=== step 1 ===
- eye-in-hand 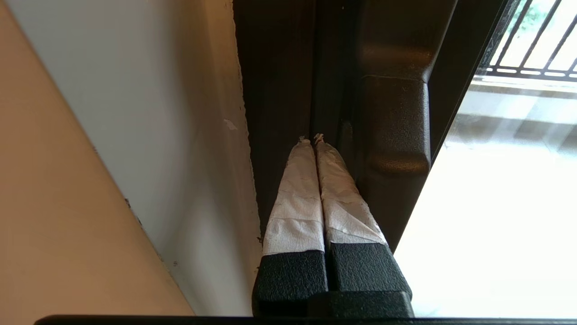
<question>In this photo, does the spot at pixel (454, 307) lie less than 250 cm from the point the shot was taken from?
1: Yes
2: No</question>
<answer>1: Yes</answer>
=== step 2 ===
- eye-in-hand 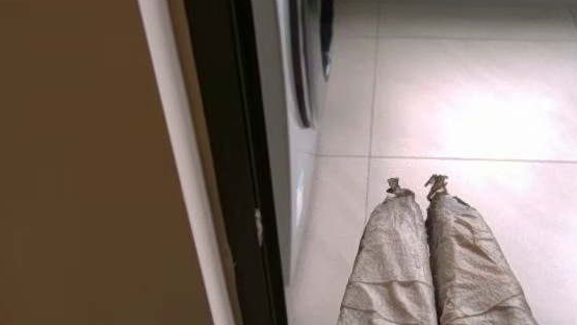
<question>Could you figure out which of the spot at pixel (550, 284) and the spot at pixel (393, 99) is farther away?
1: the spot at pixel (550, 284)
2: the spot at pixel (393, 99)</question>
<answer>2: the spot at pixel (393, 99)</answer>
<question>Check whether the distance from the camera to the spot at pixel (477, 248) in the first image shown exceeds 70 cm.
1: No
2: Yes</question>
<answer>2: Yes</answer>
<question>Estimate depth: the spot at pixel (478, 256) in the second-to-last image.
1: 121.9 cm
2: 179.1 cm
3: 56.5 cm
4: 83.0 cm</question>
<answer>1: 121.9 cm</answer>
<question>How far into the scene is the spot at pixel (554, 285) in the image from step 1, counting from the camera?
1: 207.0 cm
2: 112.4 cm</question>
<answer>2: 112.4 cm</answer>
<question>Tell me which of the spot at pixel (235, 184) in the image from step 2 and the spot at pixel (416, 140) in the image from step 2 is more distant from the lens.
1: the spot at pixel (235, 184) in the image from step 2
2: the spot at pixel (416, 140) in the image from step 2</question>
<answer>2: the spot at pixel (416, 140) in the image from step 2</answer>
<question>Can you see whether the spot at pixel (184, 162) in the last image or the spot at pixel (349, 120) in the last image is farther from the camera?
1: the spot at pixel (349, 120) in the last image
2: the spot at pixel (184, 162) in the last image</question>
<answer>1: the spot at pixel (349, 120) in the last image</answer>
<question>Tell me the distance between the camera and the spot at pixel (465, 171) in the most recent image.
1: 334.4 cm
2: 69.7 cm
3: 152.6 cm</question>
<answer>3: 152.6 cm</answer>
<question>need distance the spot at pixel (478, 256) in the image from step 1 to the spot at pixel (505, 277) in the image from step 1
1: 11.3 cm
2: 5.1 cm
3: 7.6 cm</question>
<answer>1: 11.3 cm</answer>
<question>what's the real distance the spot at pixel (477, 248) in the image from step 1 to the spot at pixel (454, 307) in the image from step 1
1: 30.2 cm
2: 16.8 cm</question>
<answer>1: 30.2 cm</answer>
